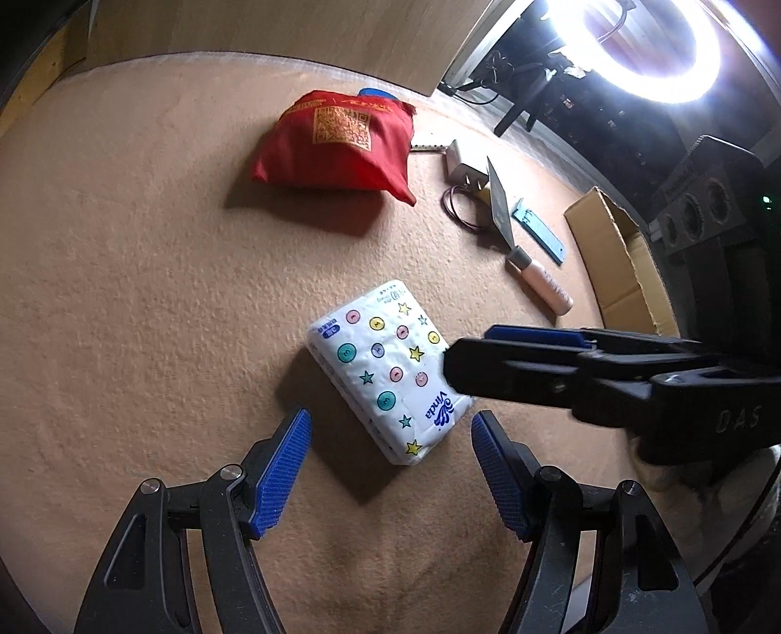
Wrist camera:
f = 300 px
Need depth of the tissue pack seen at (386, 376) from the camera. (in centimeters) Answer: 12.2cm.
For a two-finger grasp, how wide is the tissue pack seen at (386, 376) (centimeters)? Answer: 7.1cm.
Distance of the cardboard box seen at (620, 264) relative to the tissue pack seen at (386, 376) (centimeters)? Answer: 30.8cm.
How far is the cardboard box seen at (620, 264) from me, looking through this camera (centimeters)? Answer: 25.9cm.
